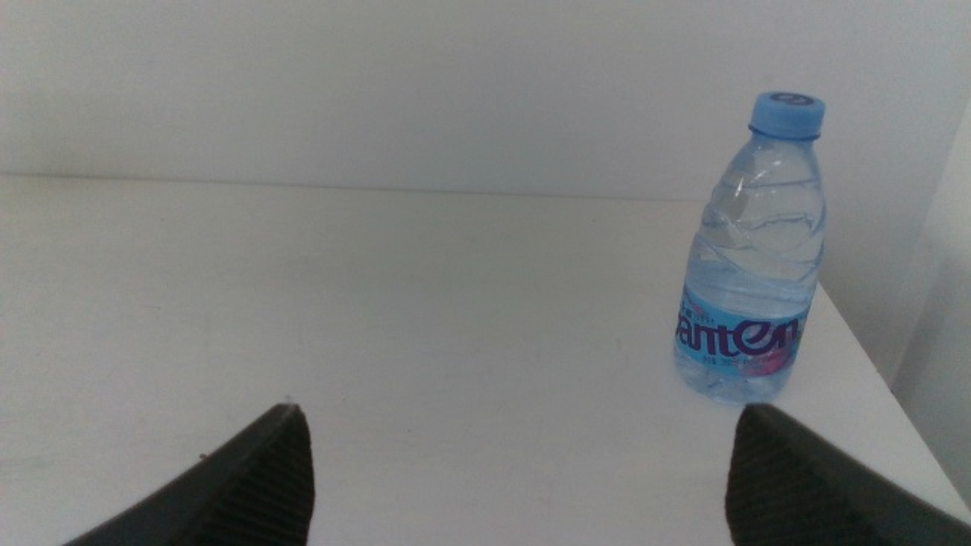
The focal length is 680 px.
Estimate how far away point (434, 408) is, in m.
0.372
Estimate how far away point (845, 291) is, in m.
0.678
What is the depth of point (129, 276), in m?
0.490
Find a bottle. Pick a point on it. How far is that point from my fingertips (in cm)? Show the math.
Where the fingertips would meet: at (517, 461), depth ≈ 11.9 cm
Bottle: at (756, 247), depth ≈ 34.5 cm
Ahead = object depth − fingertip depth = 34.5 − 11.9 = 22.6 cm
Right of the fingertips ≈ 13.3 cm
Down from the fingertips ≈ -4.6 cm
Distance = √(ahead² + right² + down²) = √(22.6² + 13.3² + (-4.6)²) = 26.6 cm
